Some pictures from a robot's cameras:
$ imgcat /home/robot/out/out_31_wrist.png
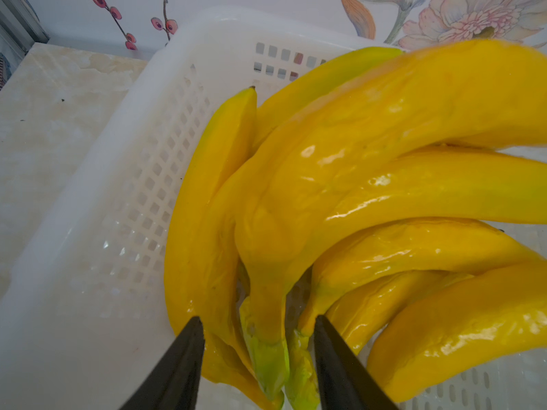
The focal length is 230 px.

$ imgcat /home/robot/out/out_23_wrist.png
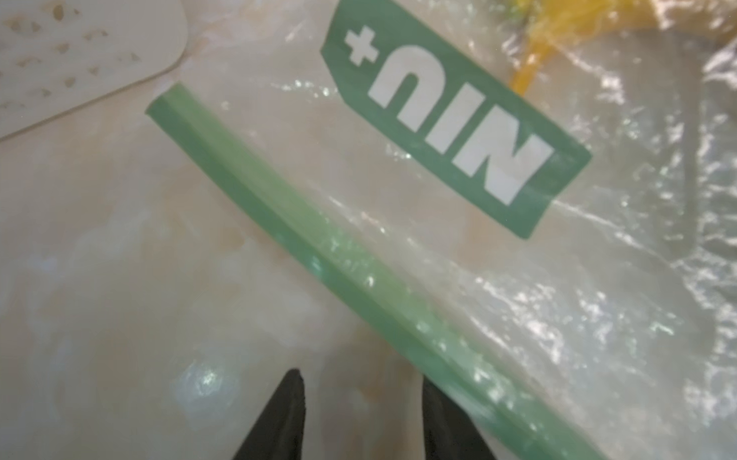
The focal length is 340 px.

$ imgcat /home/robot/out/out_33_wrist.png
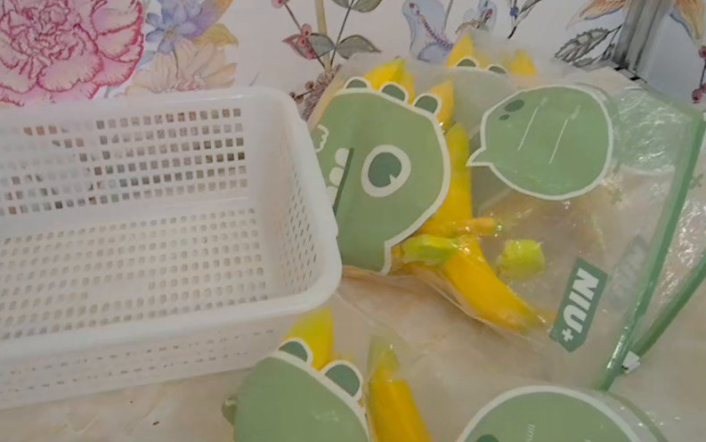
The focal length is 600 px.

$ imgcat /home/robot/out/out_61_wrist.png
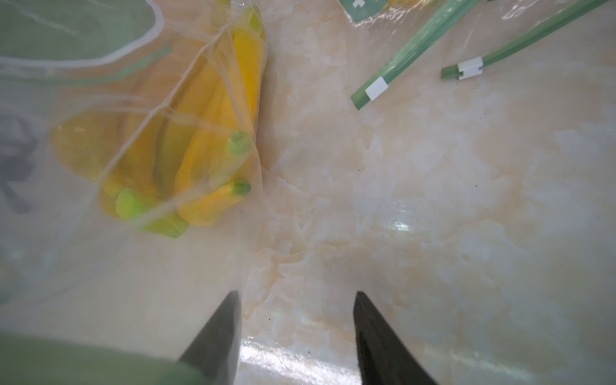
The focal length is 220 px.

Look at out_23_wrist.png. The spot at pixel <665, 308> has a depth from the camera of 10.6 centimetres.
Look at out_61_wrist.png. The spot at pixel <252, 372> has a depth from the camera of 16.5 centimetres.
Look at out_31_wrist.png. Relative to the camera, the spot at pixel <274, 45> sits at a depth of 17.4 centimetres.
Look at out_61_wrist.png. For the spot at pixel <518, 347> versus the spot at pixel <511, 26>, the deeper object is the spot at pixel <511, 26>.
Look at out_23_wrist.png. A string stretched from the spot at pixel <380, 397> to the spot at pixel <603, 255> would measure 8.2 centimetres.
